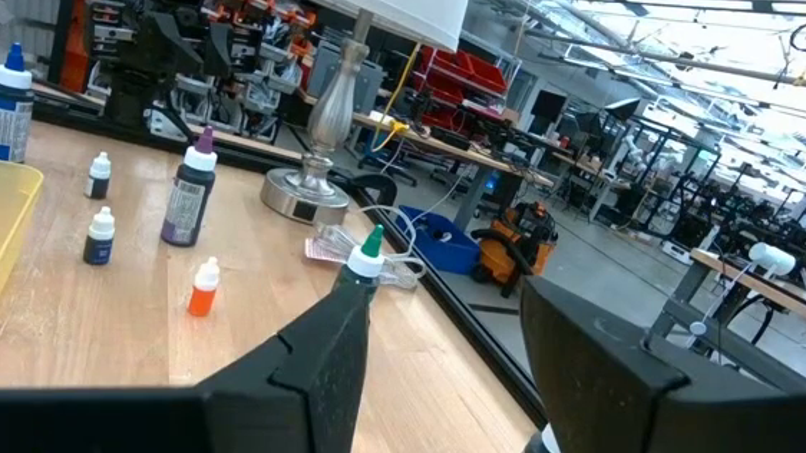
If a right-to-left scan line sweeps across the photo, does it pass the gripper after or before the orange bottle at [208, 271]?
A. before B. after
A
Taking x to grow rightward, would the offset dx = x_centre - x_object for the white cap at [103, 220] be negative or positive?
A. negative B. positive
B
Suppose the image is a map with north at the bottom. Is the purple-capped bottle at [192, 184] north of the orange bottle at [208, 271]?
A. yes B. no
B
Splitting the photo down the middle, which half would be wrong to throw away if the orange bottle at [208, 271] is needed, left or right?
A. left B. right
A
